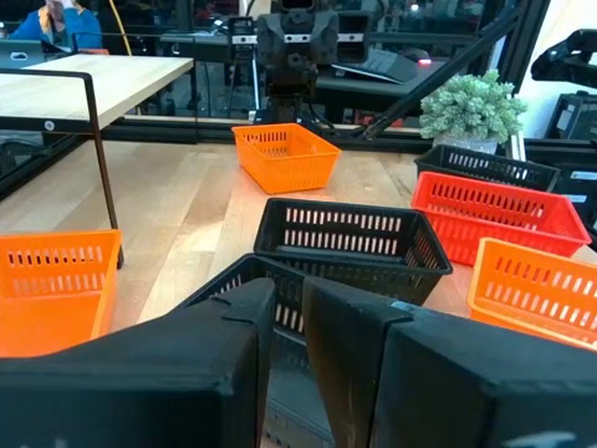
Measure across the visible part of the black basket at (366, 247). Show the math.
Real size: about 17.3 cm
Edge pixels: (263, 215), (452, 267)
Apparent size = sqrt((452 - 263)^2 + (267 - 215)^2) = 196 px
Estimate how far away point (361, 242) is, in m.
0.42
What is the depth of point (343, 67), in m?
1.02
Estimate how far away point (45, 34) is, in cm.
214.5
